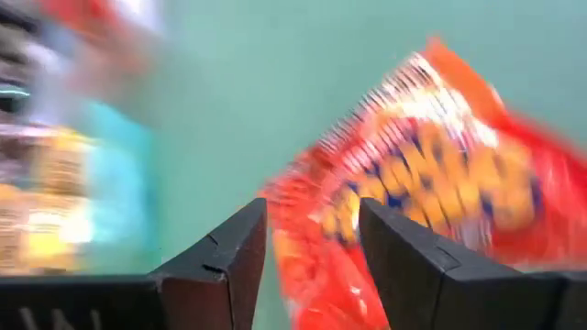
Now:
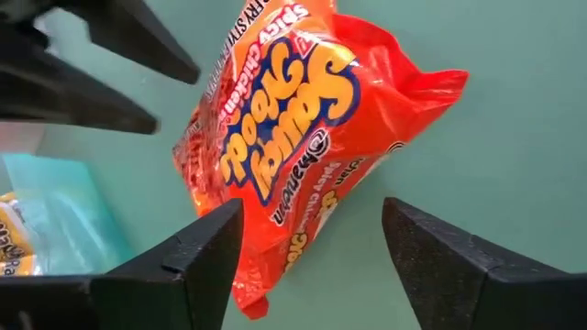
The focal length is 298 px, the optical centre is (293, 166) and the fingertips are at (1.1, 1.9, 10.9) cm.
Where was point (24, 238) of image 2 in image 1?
[84, 180]
